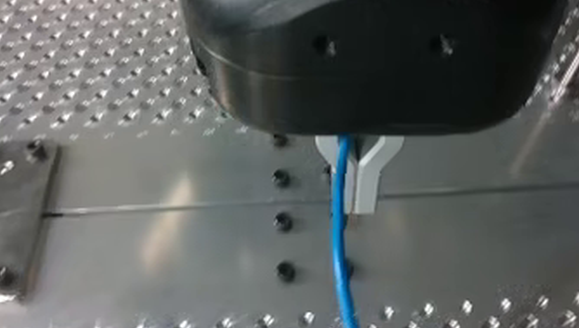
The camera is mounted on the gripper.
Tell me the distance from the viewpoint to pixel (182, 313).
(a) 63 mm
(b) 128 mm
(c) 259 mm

c

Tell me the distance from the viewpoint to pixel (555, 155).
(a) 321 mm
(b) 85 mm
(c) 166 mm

a

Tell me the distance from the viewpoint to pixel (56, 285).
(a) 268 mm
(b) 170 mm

a

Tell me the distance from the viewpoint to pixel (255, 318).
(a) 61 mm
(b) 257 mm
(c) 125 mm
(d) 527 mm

b

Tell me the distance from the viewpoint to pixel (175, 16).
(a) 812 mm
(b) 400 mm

b

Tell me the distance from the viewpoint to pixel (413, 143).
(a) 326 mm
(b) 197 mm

a

